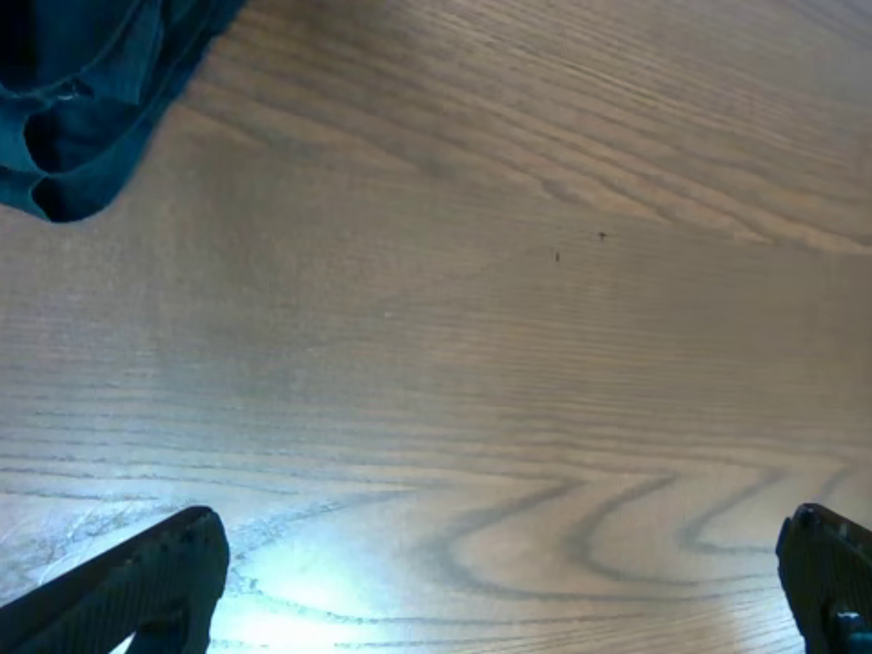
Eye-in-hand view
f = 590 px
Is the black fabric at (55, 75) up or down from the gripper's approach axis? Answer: Up
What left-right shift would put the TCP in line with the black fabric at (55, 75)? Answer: 6.5 inches to the left
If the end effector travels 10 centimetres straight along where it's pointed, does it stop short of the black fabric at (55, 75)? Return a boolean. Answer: True
